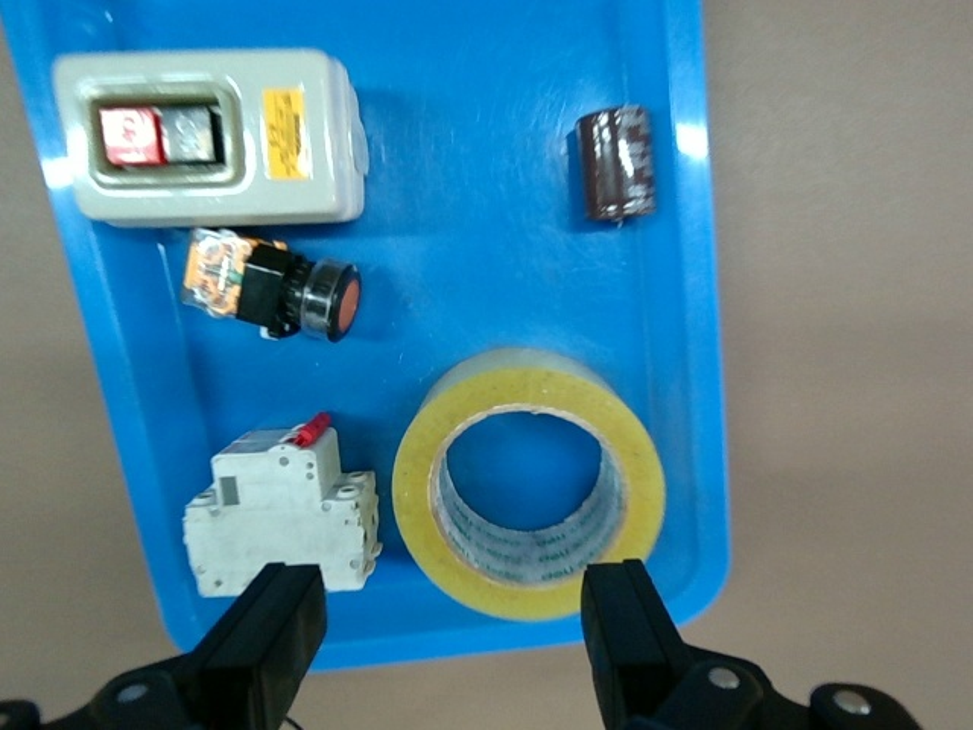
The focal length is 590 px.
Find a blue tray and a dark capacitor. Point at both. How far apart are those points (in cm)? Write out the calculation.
Blue tray: pixel (694, 230), depth ~ 23.9 cm
Dark capacitor: pixel (616, 161), depth ~ 23.6 cm
Gap across the image ~ 4.2 cm
Depth gap = 23.9 - 23.6 = 0.3 cm
Total distance = sqrt(gap across the image**2 + depth gap**2) = sqrt(4.2**2 + 0.3**2) = 4.2 cm
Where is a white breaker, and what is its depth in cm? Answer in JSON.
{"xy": [282, 510], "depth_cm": 25.4}
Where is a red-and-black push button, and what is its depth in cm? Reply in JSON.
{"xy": [272, 291], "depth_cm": 23.9}
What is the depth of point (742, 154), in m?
0.260
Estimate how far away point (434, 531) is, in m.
0.245
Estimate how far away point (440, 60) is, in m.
0.251
